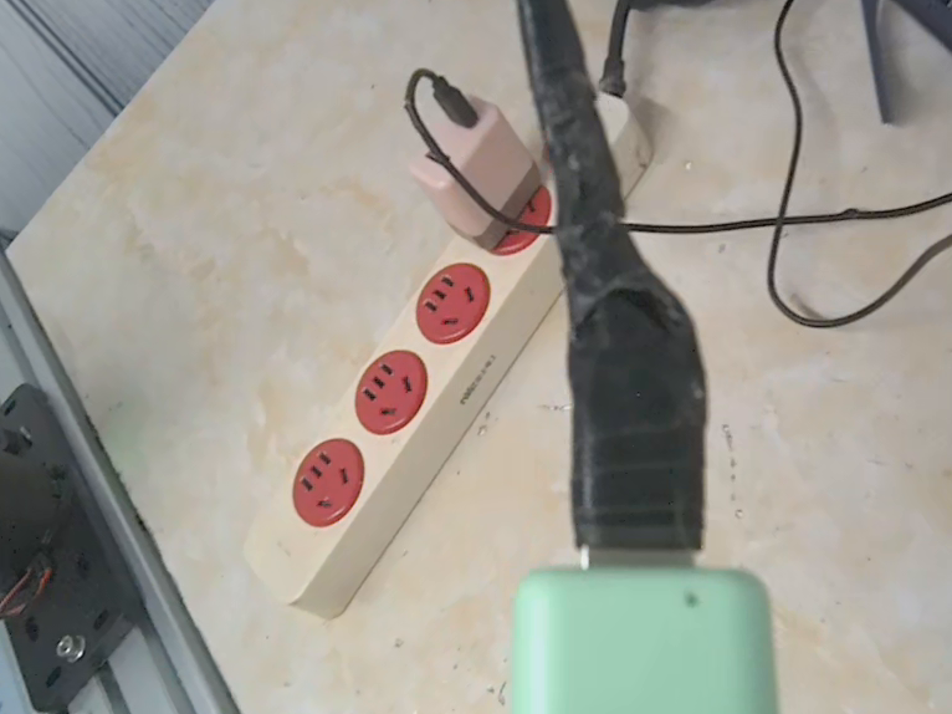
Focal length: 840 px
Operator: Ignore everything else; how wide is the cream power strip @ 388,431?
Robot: Something like 51mm.
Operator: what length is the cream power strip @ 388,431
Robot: Probably 175mm.
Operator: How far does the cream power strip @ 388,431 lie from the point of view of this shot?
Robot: 355mm, roughly.
